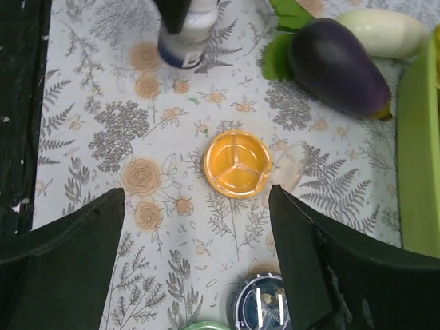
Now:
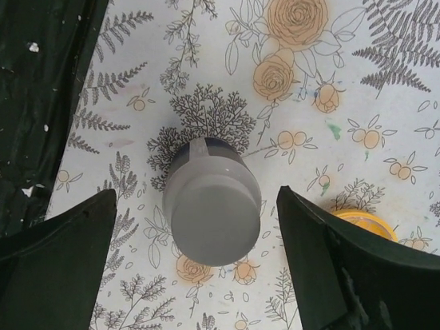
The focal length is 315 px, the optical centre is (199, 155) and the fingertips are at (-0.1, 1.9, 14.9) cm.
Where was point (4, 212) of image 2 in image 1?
[2, 230]
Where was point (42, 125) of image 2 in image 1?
[19, 161]
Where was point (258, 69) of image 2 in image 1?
[136, 85]
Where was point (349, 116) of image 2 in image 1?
[197, 90]
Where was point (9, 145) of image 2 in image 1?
out of view
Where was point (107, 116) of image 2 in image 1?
[59, 139]
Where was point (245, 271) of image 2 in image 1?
[183, 205]
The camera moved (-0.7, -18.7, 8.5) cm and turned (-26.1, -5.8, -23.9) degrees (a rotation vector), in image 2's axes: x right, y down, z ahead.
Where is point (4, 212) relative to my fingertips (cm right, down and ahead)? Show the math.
Match in image 1: (2, 230)
Lens distortion: small
Corrected for the turn = (2, 230) rotated by (26.1, 5.8, 23.9) degrees = (51, 7)
Shift in y = 7 - 212 = -205 px
Pixels from centre = 7 - 155 = -148 px
Depth = (focal length * move down - pixels from centre * move ahead) / shift = (315 * (-18.7) - (-148) * 8.5) / (-205) = (-5890.5 - (-1258)) / (-205) = -4632.5 / (-205) = 22.6 cm
Right of the camera ≈ -14.2 cm
Down from the camera ≈ 4.1 cm
From the fingertips = (right, down, depth) - fingertips = (-14.2, 4.1, 22.6) - (-0.1, 1.9, 14.9) = (-14.1, 2.2, 7.7) cm
Would the fingertips close on that exact spot? no
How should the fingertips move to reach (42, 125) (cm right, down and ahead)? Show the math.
Match in image 1: (19, 161)
Lens distortion: small
Corrected for the turn = (19, 161) rotated by (26.1, 5.8, 23.9) degrees = (80, -63)
Shift in y = -63 - 125 = -188 px
Pixels from centre = -63 - 155 = -218 px
Depth = (focal length * move down - pixels from centre * move ahead) / shift = (315 * (-18.7) - (-218) * 8.5) / (-188) = (-5890.5 - (-1853)) / (-188) = -4037.5 / (-188) = 21.5 cm
Right of the camera = (x - centre x) * depth / focal length = (42 - 199) * 21.5 / 315 = -10.7 cm
Down from the camera = (y - centre y) * depth / focal length = (125 - 155) * 21.5 / 315 = -2.0 cm
From the fingertips = (right, down, depth) - fingertips = (-10.7, -2.0, 21.5) - (-0.1, 1.9, 14.9) = (-10.6, -3.9, 6.6) cm
Would the fingertips close on that exact spot? no
